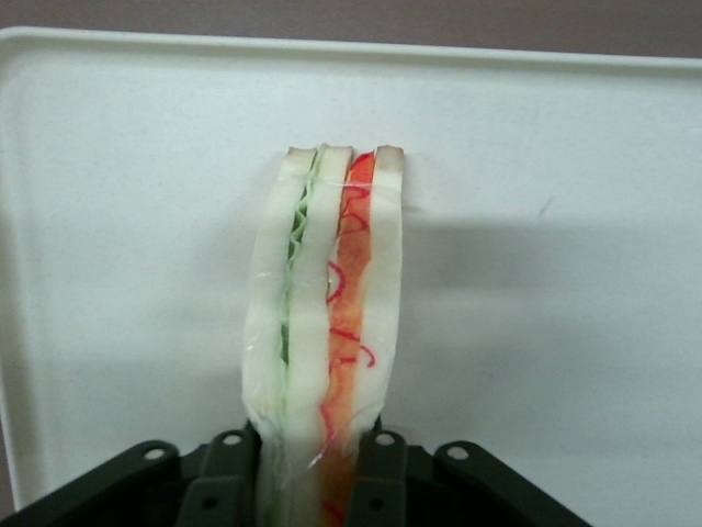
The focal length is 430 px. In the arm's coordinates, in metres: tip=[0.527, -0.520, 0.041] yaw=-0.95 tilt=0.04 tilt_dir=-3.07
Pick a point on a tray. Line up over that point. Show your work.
Tray: pixel (570, 143)
Spot straight below the gripper: (322, 405)
Gap right in the picture: about 0.104 m
Gap up in the picture: about 0.099 m
Picture right, in the arm's axes = (cos(yaw), sin(yaw)) = (cos(-0.95), sin(-0.95)) = (0.582, -0.813)
Picture up, in the arm's axes = (-sin(yaw), cos(yaw)) = (0.813, 0.582)
Move = gap right * picture right + gap up * picture up = 0.104 * (0.582, -0.813) + 0.099 * (0.813, 0.582) = (0.141, -0.027) m
New position = tip + move = (0.527, -0.520) + (0.141, -0.027) = (0.668, -0.547) m
Length of the move = sqrt(0.141^2 + (-0.027)^2) = 0.144 m
Lined up to begin with (within 0.02 m)? 0.144 >= 0.02, so no
